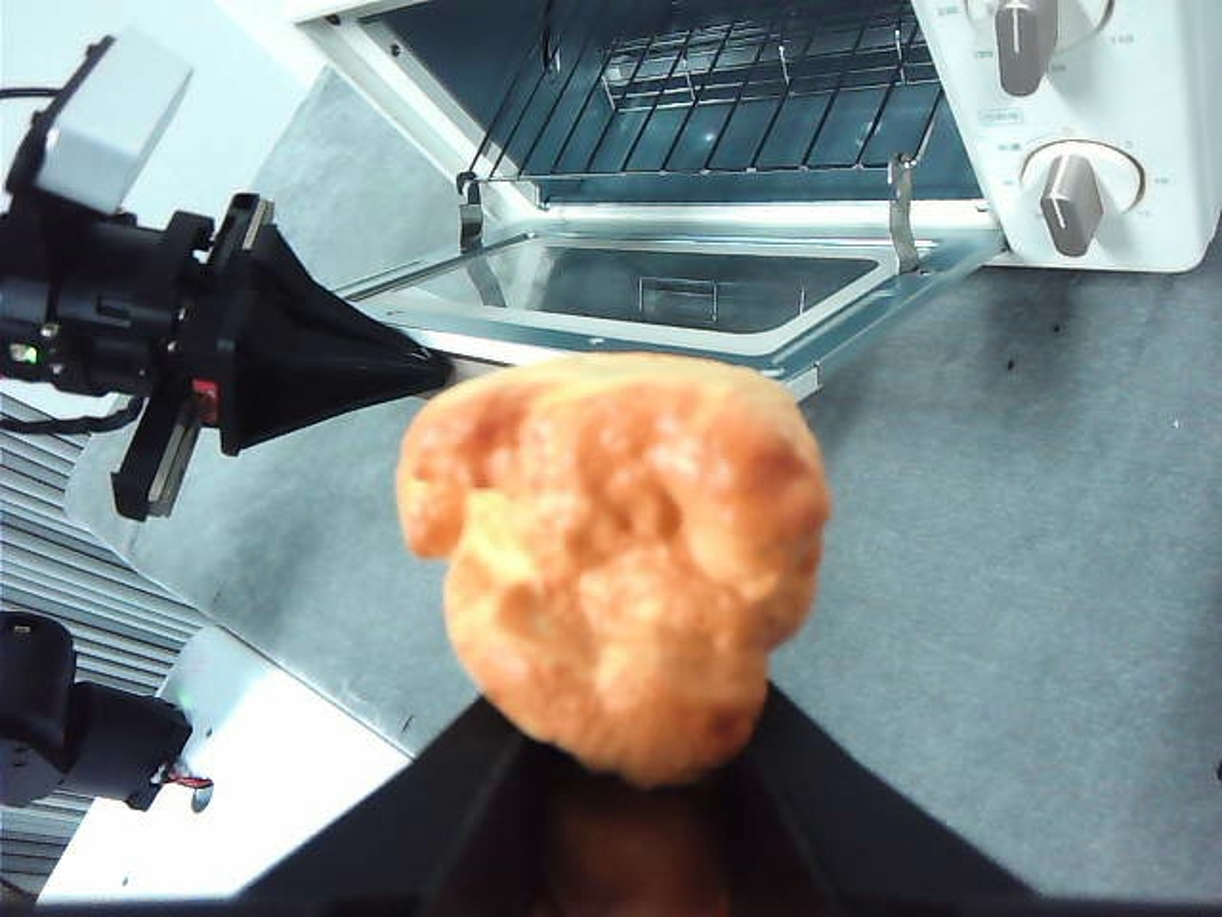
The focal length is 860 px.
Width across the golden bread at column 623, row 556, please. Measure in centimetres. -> It measures about 4.2 cm.
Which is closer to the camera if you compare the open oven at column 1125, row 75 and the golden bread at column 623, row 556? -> Closer: the golden bread
